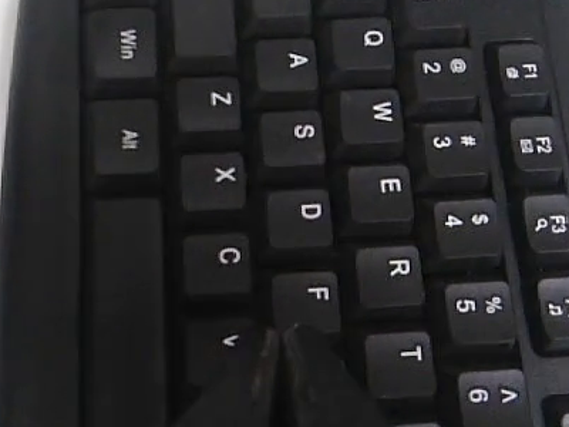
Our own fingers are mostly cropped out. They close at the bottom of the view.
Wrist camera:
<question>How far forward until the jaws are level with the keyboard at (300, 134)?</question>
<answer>5.7 centimetres.</answer>
